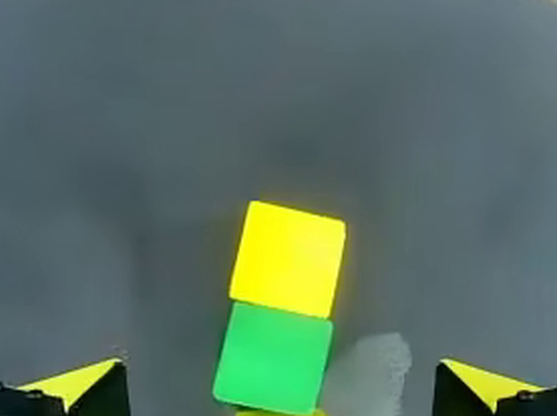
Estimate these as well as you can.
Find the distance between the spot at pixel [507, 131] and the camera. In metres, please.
0.17 m
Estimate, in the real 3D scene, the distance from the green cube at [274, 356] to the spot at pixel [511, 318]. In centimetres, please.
10 cm
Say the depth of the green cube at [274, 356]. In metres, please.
0.11 m
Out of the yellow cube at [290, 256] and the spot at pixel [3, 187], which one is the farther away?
The spot at pixel [3, 187]
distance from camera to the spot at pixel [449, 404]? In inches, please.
4 in
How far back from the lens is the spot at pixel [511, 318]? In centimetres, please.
15 cm
